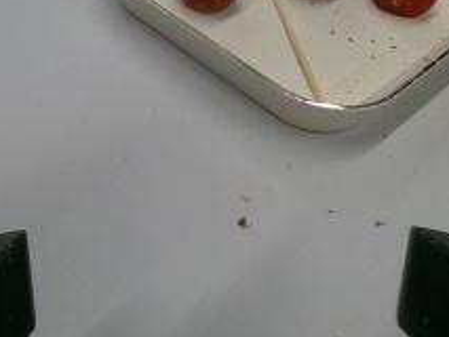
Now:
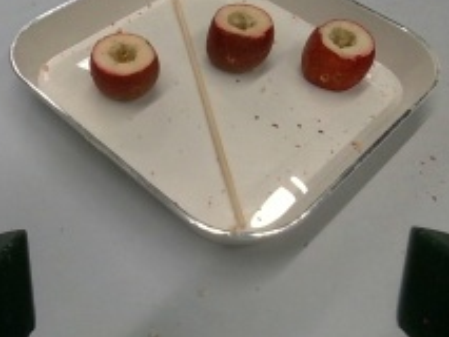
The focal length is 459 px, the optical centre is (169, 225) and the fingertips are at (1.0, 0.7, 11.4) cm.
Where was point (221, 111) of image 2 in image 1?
[299, 26]
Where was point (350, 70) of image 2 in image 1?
out of view
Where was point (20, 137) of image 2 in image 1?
[110, 37]
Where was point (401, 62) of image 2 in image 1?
out of view
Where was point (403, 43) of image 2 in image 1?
out of view
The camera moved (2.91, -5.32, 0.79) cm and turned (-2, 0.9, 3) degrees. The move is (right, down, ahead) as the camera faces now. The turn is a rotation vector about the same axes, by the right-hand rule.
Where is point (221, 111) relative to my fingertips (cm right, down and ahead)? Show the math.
Same point in image 1: (299, 26)
Lens distortion: small
With the camera's turn undone = (299, 26) rotated by (2, -0.9, -3) degrees = (282, 1)
Shift in y = 1 - 111 = -110 px
Pixels from centre = 1 - 225 = -224 px
Depth = (focal length * move down - pixels from centre * move ahead) / shift = (459 * (-5.32) - (-224) * 0.79) / (-110) = (-2441.88 - (-176.96)) / (-110) = -2264.92 / (-110) = 20.6 cm
Right of the camera = (x - centre x) * depth / focal length = (221 - 169) * 20.6 / 459 = 2.3 cm
Down from the camera = (y - centre y) * depth / focal length = (111 - 225) * 20.6 / 459 = -5.1 cm
From the fingertips = (right, down, depth) - fingertips = (2.3, -5.1, 20.6) - (1.0, 0.7, 11.4) = (1.3, -5.8, 9.2) cm
Between the fingers? no
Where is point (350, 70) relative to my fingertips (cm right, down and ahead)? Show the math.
Same point in image 1: out of view, so can't triangulate
Depth by eye: about 19.9 cm
Right of the camera = (x - centre x) * depth / focal length = (350 - 169) * 19.9 / 459 = 7.8 cm
Down from the camera = (y - centre y) * depth / focal length = (70 - 225) * 19.9 / 459 = -6.7 cm
From the fingertips = (right, down, depth) - fingertips = (7.8, -6.7, 19.9) - (1.0, 0.7, 11.4) = (6.8, -7.4, 8.5) cm
Between the fingers? no
